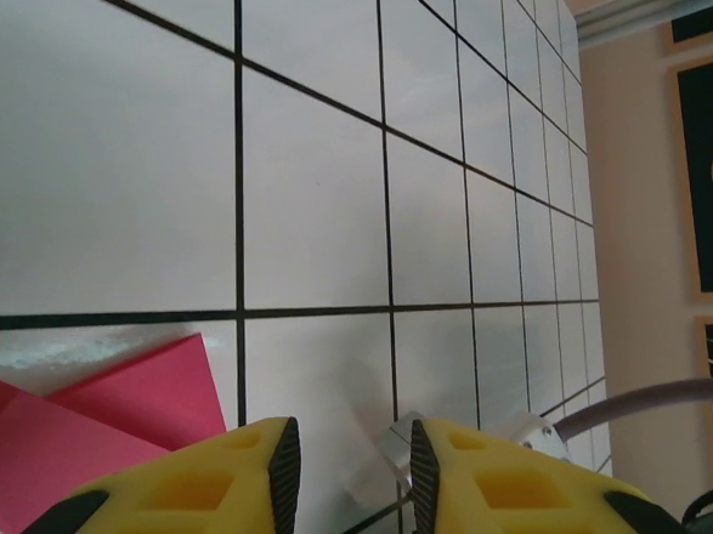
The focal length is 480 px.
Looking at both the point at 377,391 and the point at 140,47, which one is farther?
the point at 377,391

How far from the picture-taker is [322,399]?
209 mm

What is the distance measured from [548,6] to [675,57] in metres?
0.238

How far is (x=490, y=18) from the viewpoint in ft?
1.352

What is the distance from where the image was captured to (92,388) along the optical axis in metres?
0.133

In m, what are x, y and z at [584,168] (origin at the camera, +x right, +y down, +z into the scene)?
(0.307, -0.133, 0.647)

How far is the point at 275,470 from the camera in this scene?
0.075 m

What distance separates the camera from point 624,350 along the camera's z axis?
0.668m

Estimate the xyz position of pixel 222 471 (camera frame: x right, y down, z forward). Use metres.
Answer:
(-0.020, 0.030, 0.070)

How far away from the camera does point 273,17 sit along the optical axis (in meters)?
0.204

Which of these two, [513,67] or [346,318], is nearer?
[346,318]

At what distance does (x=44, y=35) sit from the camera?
0.433ft

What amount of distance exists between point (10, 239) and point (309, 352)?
4.59 inches

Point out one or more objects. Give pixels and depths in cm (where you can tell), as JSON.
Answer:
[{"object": "purple cable", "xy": [643, 402]}, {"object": "plane", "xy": [96, 420], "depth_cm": 13.4}]

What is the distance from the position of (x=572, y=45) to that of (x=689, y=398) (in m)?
0.612

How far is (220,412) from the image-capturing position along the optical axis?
167mm

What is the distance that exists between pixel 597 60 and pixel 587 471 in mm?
809

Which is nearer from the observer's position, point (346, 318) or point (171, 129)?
point (171, 129)
